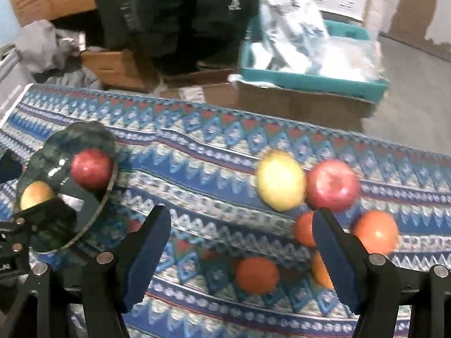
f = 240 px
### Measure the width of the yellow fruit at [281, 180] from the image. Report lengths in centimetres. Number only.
6.2

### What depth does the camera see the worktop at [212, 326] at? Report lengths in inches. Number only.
8.9

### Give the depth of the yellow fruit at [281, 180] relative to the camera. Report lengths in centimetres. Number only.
28.4

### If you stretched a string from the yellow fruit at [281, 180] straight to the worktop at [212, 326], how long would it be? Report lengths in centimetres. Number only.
19.9

